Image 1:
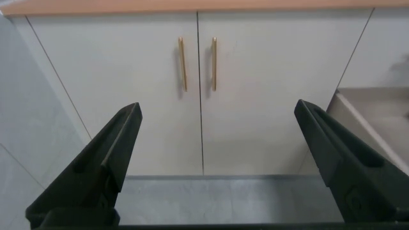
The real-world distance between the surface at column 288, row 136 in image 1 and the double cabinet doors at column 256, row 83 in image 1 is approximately 284 millimeters.
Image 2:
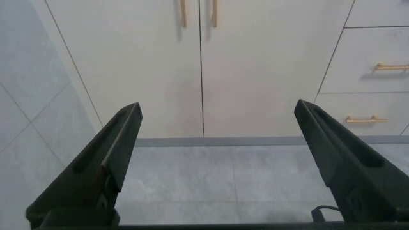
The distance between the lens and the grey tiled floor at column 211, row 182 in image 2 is 872 millimeters.
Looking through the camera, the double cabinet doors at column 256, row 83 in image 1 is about 616 millimeters away.
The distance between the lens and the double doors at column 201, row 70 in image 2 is 697 millimeters.
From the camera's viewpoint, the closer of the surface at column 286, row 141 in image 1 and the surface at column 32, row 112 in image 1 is the surface at column 32, row 112 in image 1.
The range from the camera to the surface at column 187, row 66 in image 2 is 684 millimeters.
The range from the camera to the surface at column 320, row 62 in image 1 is 572 millimeters.
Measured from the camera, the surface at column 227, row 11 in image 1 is 476 millimeters away.
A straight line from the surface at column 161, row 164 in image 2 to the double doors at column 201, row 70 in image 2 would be 487 millimeters long.
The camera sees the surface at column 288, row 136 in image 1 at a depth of 774 millimeters.
